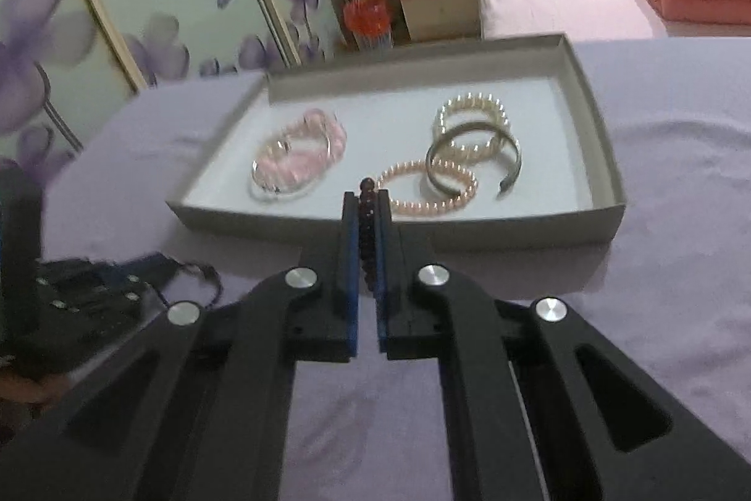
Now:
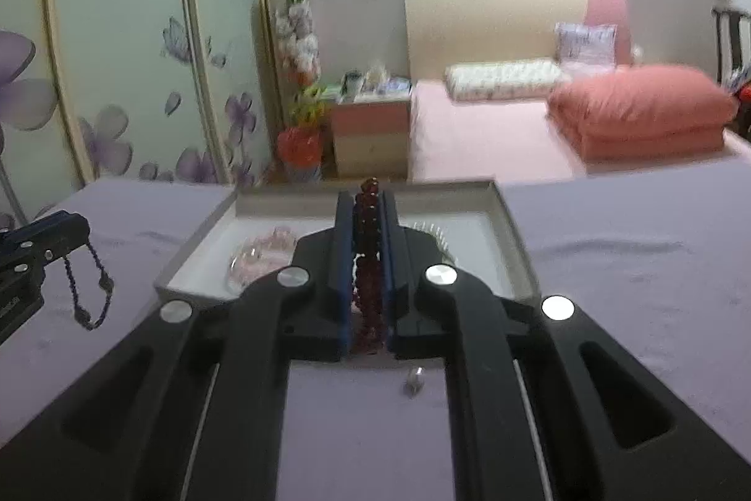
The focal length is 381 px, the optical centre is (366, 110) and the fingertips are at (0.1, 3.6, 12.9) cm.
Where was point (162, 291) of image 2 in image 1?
[178, 209]
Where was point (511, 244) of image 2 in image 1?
[587, 119]
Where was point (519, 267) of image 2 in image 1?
[597, 151]
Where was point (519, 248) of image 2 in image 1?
[597, 124]
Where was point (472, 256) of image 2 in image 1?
[541, 133]
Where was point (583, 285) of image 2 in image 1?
[678, 186]
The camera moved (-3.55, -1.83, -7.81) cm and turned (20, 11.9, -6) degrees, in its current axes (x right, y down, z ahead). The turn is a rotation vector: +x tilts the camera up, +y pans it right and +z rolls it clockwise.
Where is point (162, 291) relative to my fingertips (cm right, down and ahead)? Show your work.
Same point in image 1: (178, 209)
Lens distortion: too large to triangulate
Estimated depth ~ 27.4 cm
Right of the camera ~ -18.1 cm
Down from the camera ~ 16.1 cm
From the fingertips = (right, down, depth) - fingertips = (-18.1, 16.1, 27.4) - (0.1, 3.6, 12.9) = (-18.2, 12.5, 14.5) cm
Would closing now pinch that exact spot? no
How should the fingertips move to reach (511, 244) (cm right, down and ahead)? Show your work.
Same point in image 1: (587, 119)
Lens distortion: too large to triangulate
Estimated depth ~ 33.1 cm
Right of the camera ~ 14.0 cm
Down from the camera ~ 13.0 cm
From the fingertips = (right, down, depth) - fingertips = (14.0, 13.0, 33.1) - (0.1, 3.6, 12.9) = (13.9, 9.4, 20.2) cm
Would closing now pinch that exact spot? no
